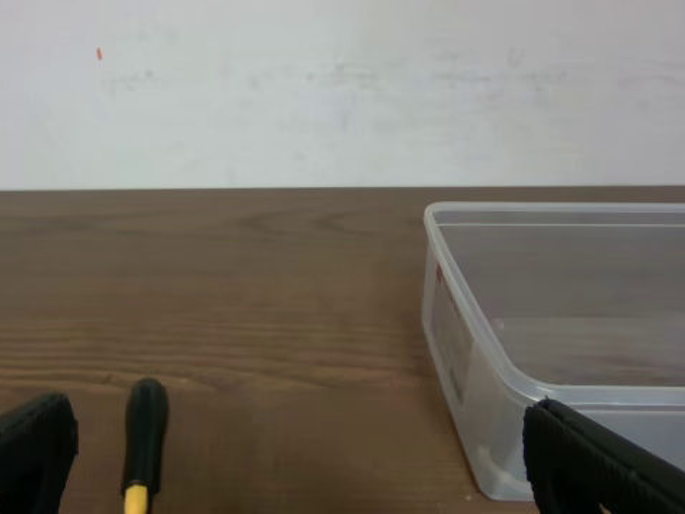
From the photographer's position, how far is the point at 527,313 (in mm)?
402

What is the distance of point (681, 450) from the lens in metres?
0.23

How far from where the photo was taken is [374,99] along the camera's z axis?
0.54 metres

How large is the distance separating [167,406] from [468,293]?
7.92 inches

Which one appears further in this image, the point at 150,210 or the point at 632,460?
the point at 150,210

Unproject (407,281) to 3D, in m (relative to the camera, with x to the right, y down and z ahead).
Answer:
(0.059, 0.023, 0.437)

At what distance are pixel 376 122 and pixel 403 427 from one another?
37.4cm

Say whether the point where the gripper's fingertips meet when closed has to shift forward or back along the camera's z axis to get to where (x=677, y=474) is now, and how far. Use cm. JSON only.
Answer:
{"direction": "back", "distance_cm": 2.7}

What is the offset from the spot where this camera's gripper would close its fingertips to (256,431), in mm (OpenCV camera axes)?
(-45, 75, 190)

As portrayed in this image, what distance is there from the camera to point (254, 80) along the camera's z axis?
521 millimetres

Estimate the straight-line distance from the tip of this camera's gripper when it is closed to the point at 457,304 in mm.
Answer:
171

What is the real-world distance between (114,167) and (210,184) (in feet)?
0.40

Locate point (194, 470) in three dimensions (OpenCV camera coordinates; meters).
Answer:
(-0.085, 0.123, 0.259)

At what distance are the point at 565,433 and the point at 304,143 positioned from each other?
515mm

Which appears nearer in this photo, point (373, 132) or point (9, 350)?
point (9, 350)

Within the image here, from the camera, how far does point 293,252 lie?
1.544 ft

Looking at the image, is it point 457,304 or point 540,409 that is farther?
point 457,304

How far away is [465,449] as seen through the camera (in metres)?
0.28

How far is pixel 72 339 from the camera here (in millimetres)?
341

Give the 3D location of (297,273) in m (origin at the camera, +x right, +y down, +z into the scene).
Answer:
(-0.043, 0.015, 0.438)

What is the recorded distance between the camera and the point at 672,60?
1.836 feet

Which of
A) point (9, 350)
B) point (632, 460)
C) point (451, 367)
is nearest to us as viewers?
point (632, 460)

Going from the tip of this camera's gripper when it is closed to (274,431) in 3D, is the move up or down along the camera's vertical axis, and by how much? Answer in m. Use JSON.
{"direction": "down", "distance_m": 0.075}

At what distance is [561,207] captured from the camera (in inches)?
14.01

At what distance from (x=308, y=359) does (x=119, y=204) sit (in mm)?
347

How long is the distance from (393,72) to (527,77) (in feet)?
0.51

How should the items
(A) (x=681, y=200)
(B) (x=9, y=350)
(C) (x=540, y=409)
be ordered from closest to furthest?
1. (C) (x=540, y=409)
2. (B) (x=9, y=350)
3. (A) (x=681, y=200)
